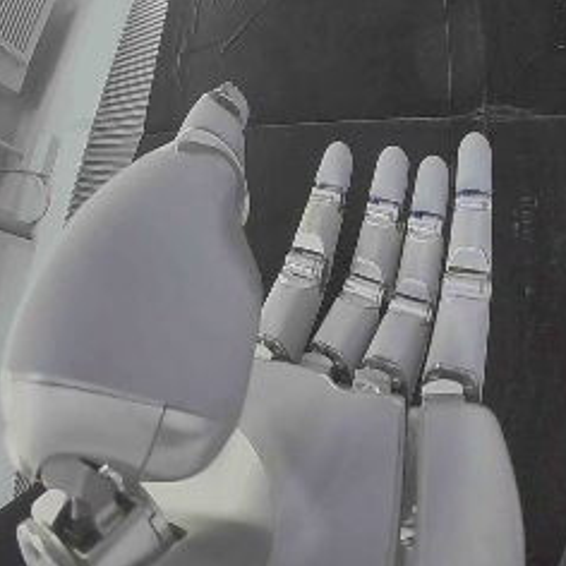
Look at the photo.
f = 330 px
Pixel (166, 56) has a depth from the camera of 1066 millimeters.
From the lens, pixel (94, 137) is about 1292 millimeters away.
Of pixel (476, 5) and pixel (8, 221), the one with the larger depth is pixel (8, 221).
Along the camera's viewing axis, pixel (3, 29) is 1226 millimeters out.
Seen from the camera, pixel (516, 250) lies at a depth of 499 millimeters.
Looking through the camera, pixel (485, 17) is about 526 millimeters away.
